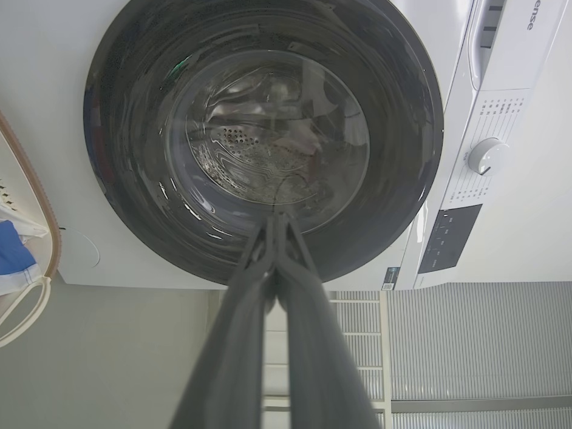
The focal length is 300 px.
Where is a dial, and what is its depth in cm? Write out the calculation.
Location: (488, 155)
Opposite edges: (478, 173), (499, 140)
Apparent span = sqrt((499 - 478)^2 + (173 - 140)^2) = 39 px
True span ≈ 5.6 cm
Distance = focal length * true span / apparent span = 300 * 5.6 / 39 = 43.1 cm
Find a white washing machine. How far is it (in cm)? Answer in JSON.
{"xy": [210, 108], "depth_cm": 45.9}
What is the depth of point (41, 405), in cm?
58.7
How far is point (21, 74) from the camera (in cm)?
39.5
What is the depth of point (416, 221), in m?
0.515
